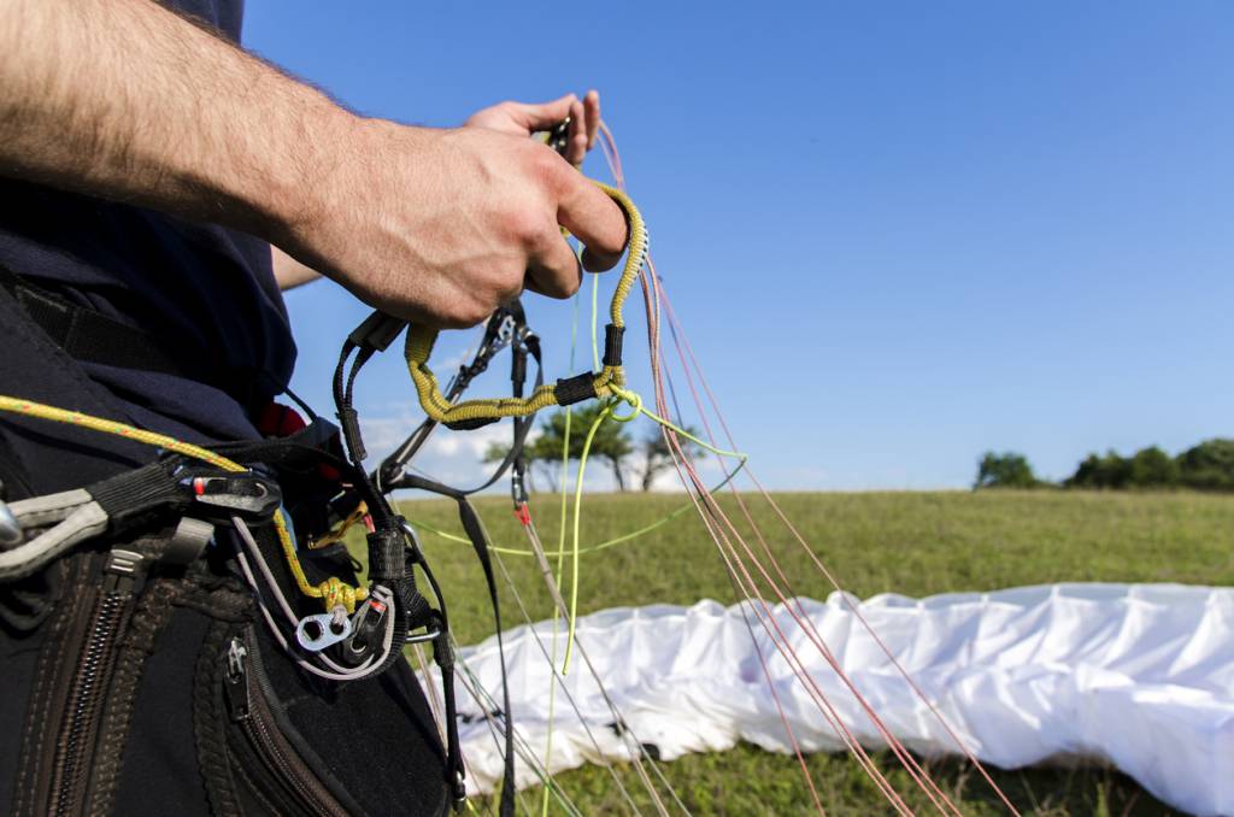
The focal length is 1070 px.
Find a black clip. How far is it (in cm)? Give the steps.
Position in the image: (233, 495)
Opposite edges: (181, 482), (281, 501)
Apparent span = √((281 − 181)² + (501 − 482)²) = 102 px
True span ≈ 3.9 cm
Distance = focal length × true span ÷ apparent span = 1070 × 3.9 ÷ 102 = 40.9 cm
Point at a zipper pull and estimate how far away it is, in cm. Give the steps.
Position in the image: (238, 680)
Opposite edges: (236, 639), (239, 719)
Apparent span = √((239 − 236)² + (719 − 639)²) = 80 px
True span ≈ 3.3 cm
Distance = focal length × true span ÷ apparent span = 1070 × 3.3 ÷ 80 = 44.1 cm
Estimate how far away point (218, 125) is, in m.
0.391
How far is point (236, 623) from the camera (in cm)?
43.4
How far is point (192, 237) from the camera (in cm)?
48.5
